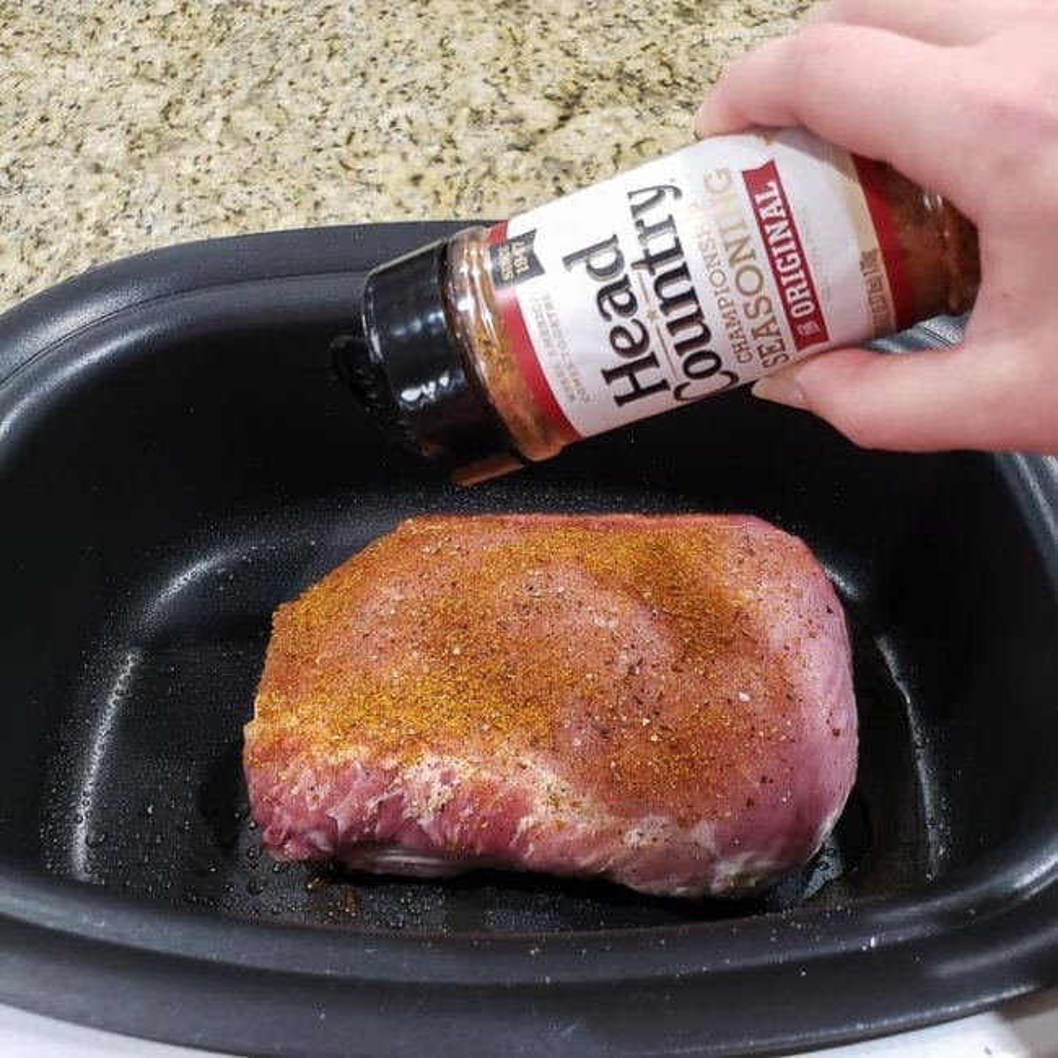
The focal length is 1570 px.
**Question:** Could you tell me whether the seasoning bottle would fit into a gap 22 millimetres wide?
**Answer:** no

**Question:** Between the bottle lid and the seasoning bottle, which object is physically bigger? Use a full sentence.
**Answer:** Comparing the seasoning bottle and the bottle lid, the one that measures more along its longest axis is the seasoning bottle.

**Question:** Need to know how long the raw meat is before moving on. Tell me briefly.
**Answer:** The estimated length of the raw meat is 166 millimetres.

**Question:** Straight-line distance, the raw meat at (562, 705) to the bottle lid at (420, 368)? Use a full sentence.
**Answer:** In the real scene, the raw meat at (562, 705) and the bottle lid at (420, 368) are separated by 123 millimetres, point to point.

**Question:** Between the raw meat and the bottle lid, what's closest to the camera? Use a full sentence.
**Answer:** The raw meat and the bottle lid differ in depth, and the closer of them is the bottle lid.

